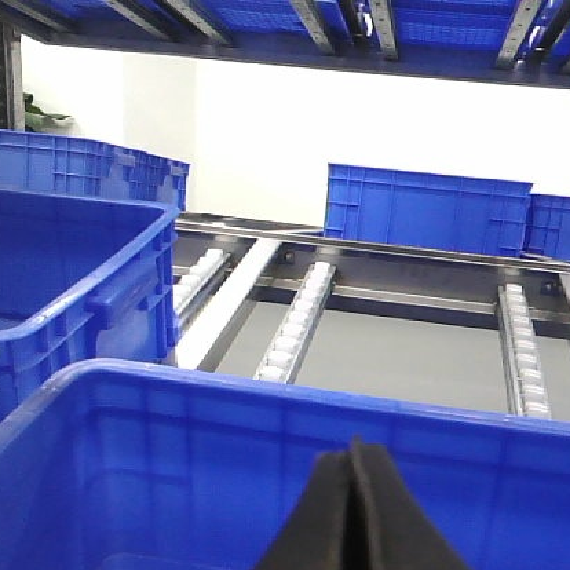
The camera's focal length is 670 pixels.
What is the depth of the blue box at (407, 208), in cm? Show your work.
Physical span ≈ 37.2 cm
Opposite edges: (327, 201), (525, 220)
Apparent span = √((525 - 327)² + (220 - 201)²) = 199 px
Distance from the camera = focal length × physical span / apparent span = 670 × 37.2 / 199 = 125.2 cm
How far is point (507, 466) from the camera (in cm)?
41.0
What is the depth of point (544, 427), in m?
0.40
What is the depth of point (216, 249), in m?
1.00
